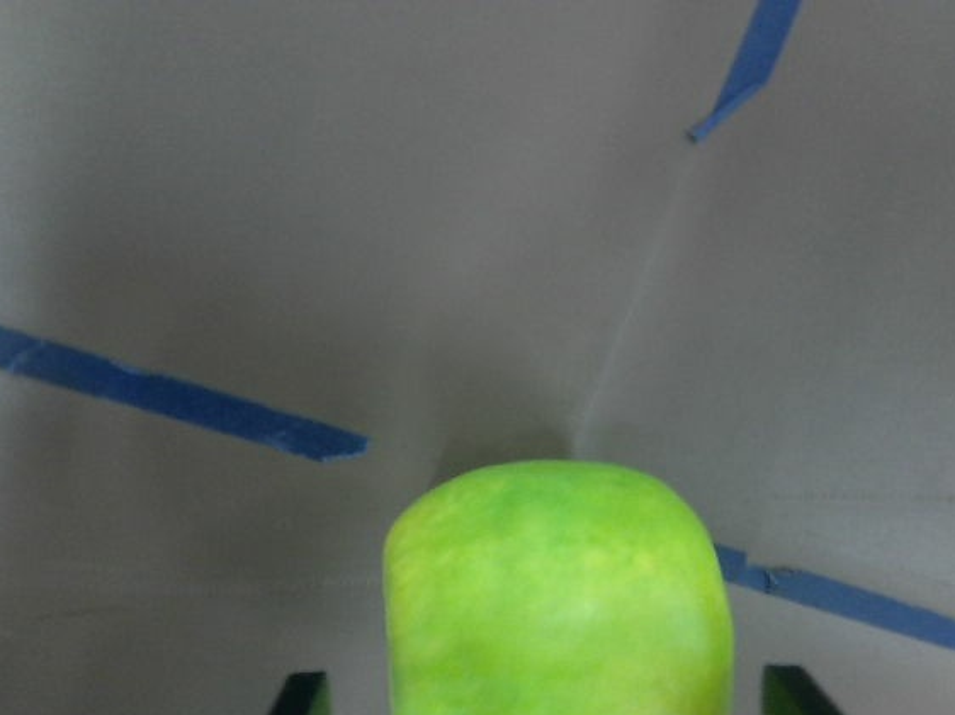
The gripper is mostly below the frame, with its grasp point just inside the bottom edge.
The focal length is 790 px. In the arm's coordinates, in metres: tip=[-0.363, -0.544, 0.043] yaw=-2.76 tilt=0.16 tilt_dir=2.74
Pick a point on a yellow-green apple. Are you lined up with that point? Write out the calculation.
Yellow-green apple: pixel (558, 663)
Where the gripper would land: (541, 693)
Offset right in the image: about 0.001 m
Offset up in the image: about 0.014 m
Image right, in the arm's axes = (cos(yaw), sin(yaw)) = (cos(-2.76), sin(-2.76)) = (-0.928, -0.372)
Image up, in the arm's axes = (-sin(yaw), cos(yaw)) = (0.372, -0.928)
Move = offset right * image right + offset up * image up = 0.001 * (-0.928, -0.372) + 0.014 * (0.372, -0.928) = (0.004, -0.013) m
Target = tip + move = (-0.363, -0.544) + (0.004, -0.013) = (-0.359, -0.557) m
Distance to move = sqrt(0.004^2 + (-0.013)^2) = 0.014 m
Lined up (within 0.02 m)? 0.014 < 0.02, so yes
